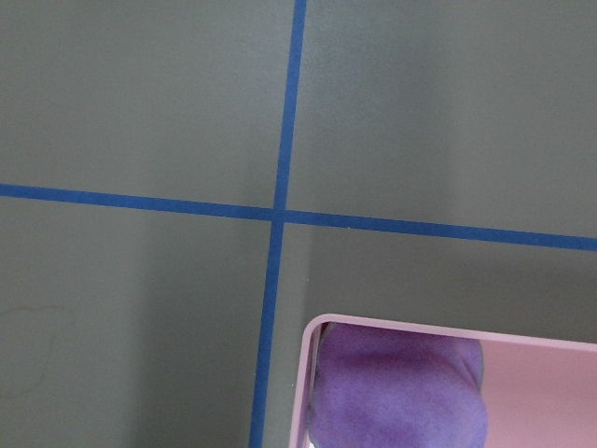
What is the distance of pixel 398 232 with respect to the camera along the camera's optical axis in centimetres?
34.3

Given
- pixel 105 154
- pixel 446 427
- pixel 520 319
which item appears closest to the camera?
pixel 446 427

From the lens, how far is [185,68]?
36.2cm

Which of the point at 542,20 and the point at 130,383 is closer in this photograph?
the point at 130,383

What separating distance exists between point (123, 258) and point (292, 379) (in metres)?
0.165

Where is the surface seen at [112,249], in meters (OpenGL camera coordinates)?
(-0.151, -0.022, -0.348)

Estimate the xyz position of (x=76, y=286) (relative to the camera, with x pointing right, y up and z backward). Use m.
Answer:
(-0.179, -0.051, -0.346)

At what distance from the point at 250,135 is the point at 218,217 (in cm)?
7.2

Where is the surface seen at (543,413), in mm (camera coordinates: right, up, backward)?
(183, -143, -322)

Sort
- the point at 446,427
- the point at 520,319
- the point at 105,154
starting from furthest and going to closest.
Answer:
1. the point at 105,154
2. the point at 520,319
3. the point at 446,427

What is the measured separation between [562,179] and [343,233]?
180 millimetres

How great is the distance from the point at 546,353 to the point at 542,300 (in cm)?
4.0

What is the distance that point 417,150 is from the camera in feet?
1.148

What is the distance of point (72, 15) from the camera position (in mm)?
371

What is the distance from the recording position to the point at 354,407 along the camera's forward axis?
269 mm

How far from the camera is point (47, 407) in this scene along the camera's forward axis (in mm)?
336

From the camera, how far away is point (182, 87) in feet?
1.184

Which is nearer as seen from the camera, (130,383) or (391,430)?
(391,430)

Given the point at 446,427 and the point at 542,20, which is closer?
the point at 446,427

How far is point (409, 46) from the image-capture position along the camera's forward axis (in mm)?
360

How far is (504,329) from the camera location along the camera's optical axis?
333mm

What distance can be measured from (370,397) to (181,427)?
158 millimetres

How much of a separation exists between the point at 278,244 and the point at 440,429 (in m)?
0.172
